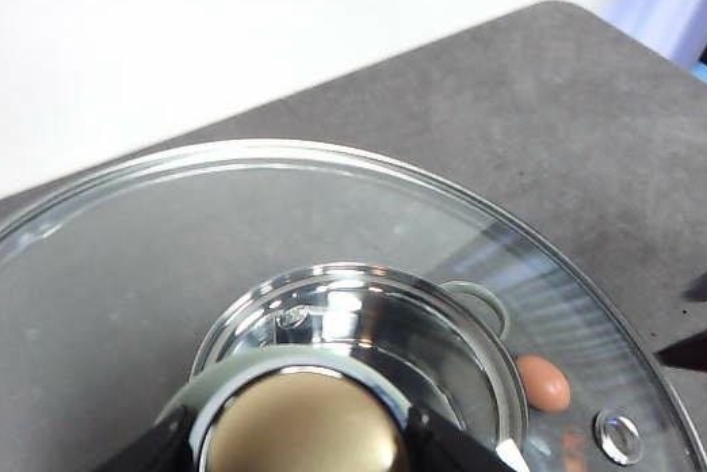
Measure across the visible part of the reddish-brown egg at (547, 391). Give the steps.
True span ≈ 5.0 cm
Edges: (536, 355), (554, 411)
Apparent span = √((554 - 536)² + (411 - 355)²) = 59 px
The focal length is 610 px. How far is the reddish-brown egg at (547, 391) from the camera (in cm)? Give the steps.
Depth = focal length · true span / apparent span = 610 · 5.0 / 59 = 51.7 cm
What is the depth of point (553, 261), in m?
0.275
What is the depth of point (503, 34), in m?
0.980
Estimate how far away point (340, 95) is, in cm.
87.9
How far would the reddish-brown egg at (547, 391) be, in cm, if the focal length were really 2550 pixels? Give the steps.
Depth = focal length · true span / apparent span = 2550 · 5.0 / 59 = 216.1 cm
